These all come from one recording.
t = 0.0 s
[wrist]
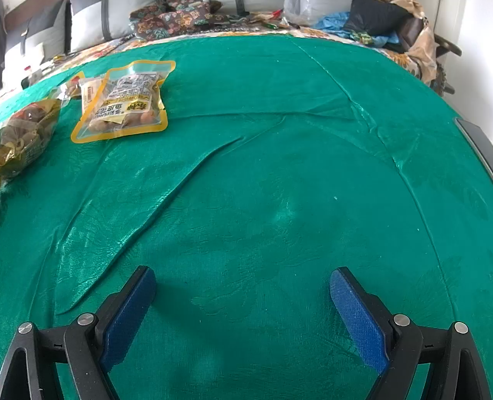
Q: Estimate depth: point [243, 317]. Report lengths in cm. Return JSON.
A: {"value_cm": 10.4}
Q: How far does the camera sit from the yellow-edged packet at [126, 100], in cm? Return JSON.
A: {"value_cm": 19.5}
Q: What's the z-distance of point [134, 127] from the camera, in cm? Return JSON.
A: {"value_cm": 18.8}
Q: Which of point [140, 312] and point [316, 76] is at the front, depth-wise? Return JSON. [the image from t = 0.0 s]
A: {"value": "point [140, 312]"}
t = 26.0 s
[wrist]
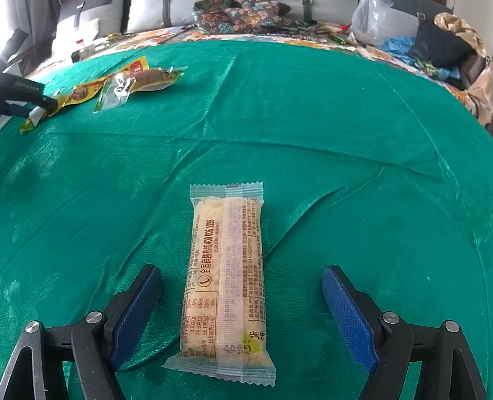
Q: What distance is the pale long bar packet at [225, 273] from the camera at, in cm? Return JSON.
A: {"value_cm": 10.1}
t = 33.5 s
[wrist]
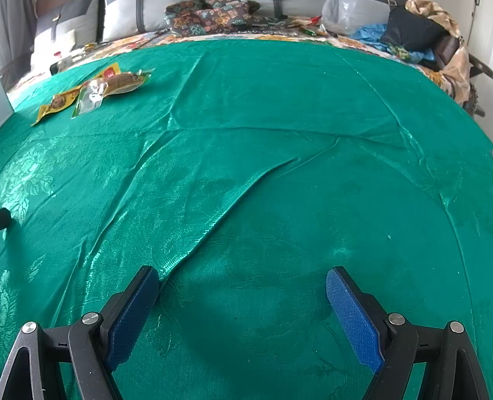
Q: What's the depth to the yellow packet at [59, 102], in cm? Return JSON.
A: {"value_cm": 26.1}
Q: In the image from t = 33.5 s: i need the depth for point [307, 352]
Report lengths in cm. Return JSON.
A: {"value_cm": 9.4}
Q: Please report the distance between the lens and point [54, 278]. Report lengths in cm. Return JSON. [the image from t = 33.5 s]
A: {"value_cm": 11.1}
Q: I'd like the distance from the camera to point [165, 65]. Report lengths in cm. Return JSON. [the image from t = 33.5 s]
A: {"value_cm": 32.7}
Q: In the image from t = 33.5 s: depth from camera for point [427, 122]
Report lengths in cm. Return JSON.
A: {"value_cm": 22.8}
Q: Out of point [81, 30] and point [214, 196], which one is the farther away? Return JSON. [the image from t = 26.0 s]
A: {"value": "point [81, 30]"}
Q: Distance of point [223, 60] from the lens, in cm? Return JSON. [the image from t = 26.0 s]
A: {"value_cm": 32.5}
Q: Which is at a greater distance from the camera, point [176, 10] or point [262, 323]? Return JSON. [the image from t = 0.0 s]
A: {"value": "point [176, 10]"}
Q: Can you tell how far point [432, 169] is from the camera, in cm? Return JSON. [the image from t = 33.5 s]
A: {"value_cm": 17.2}
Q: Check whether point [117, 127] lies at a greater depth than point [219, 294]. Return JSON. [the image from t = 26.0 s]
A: {"value": true}
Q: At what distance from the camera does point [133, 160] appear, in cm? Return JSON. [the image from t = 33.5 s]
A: {"value_cm": 17.8}
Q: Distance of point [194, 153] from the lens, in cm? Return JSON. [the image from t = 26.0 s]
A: {"value_cm": 18.1}
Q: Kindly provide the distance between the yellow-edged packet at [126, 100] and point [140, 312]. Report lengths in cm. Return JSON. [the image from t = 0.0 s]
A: {"value_cm": 19.4}
